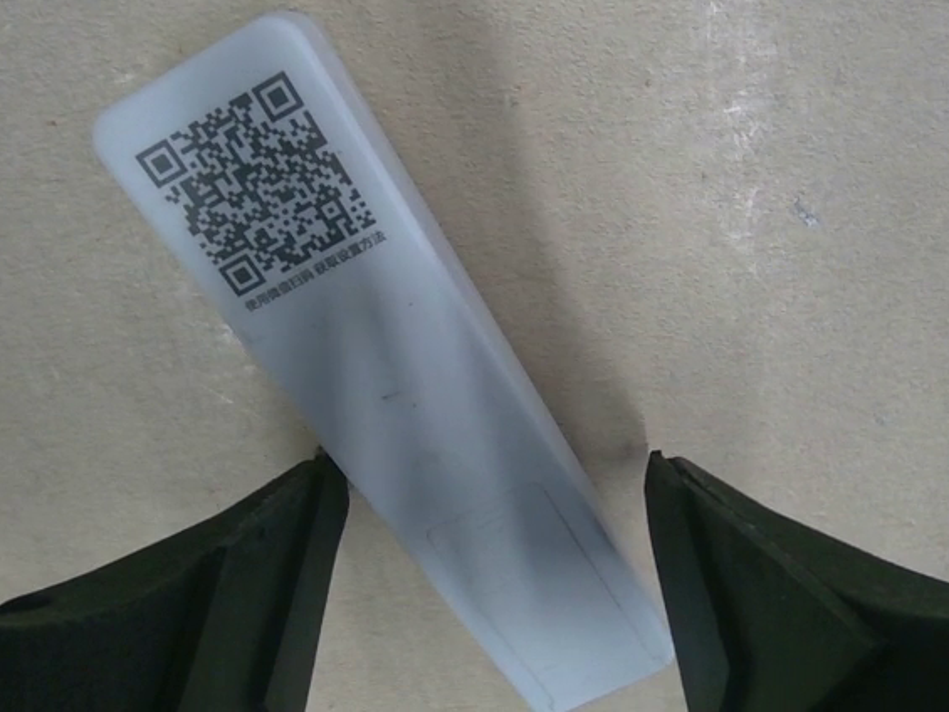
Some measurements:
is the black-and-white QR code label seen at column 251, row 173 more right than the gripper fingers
no

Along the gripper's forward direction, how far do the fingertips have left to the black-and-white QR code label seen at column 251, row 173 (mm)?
5mm

